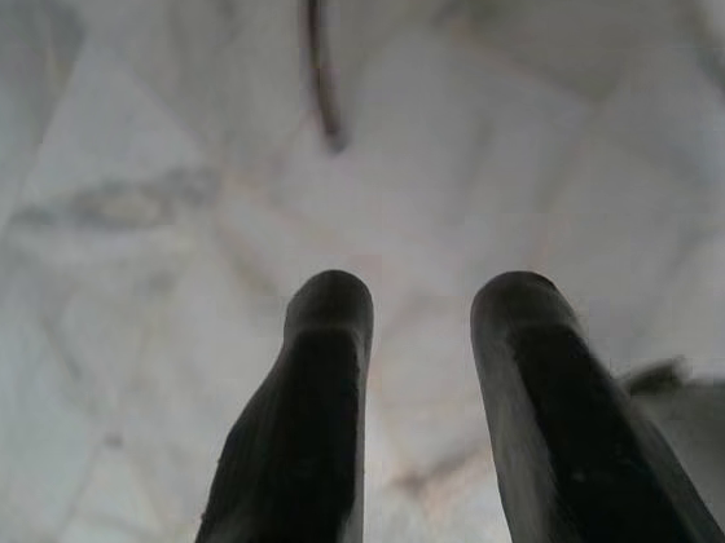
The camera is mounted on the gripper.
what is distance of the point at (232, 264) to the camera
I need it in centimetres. 75.3
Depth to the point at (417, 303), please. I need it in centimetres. 66.7
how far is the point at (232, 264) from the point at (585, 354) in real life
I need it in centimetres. 71.1
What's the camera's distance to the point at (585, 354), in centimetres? 7.4
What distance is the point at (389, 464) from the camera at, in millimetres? 680
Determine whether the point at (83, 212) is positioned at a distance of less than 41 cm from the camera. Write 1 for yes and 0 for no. 0
